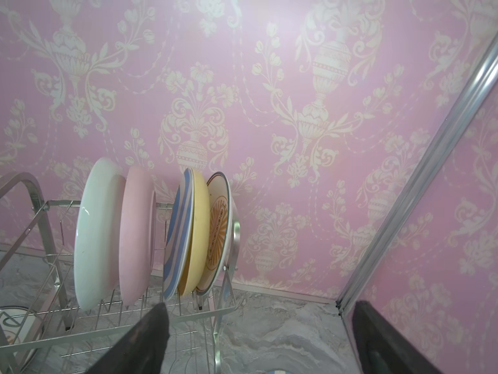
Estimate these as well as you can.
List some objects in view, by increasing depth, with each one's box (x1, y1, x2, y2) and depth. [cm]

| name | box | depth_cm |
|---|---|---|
| white plate | [74, 158, 126, 310] | 25.4 |
| pink plate | [119, 166, 156, 306] | 27.3 |
| yellow plate | [178, 169, 210, 295] | 29.7 |
| blue striped plate | [163, 168, 194, 300] | 31.9 |
| orange patterned plate | [196, 172, 233, 295] | 35.5 |

